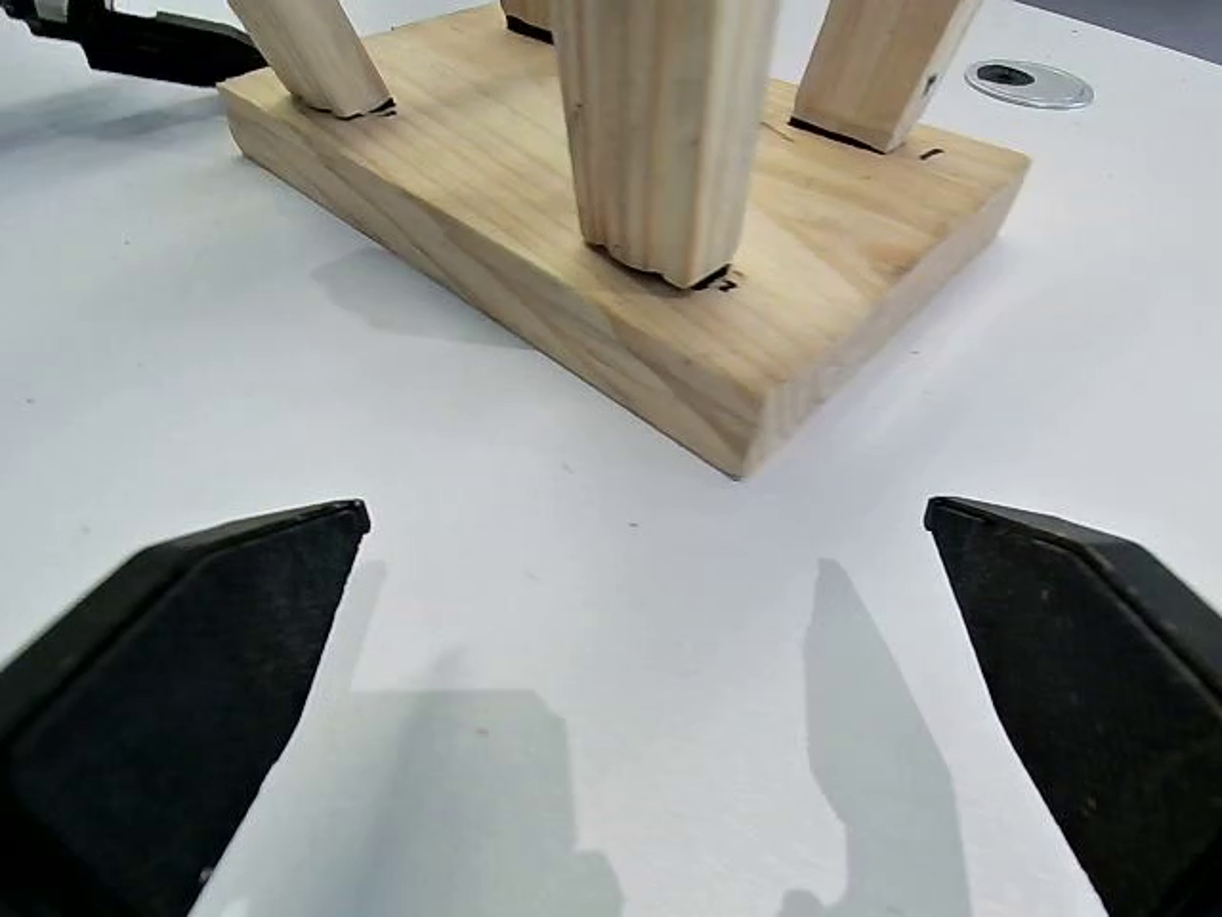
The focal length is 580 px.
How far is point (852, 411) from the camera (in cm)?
14.9
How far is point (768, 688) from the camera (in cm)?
10.9
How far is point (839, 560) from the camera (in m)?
0.125
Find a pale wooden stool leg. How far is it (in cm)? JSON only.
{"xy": [663, 77], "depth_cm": 10.8}
